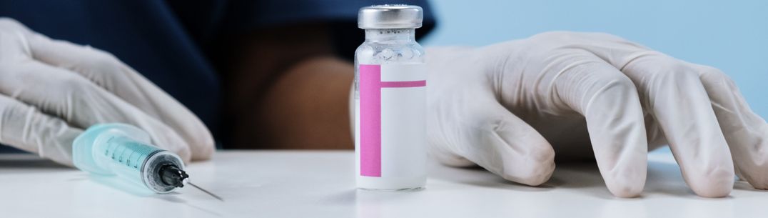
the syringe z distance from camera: 373 millimetres
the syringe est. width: 17 millimetres
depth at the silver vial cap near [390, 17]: 349 millimetres
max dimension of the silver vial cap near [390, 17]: 20 millimetres
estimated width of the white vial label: 22 millimetres
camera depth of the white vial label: 356 millimetres
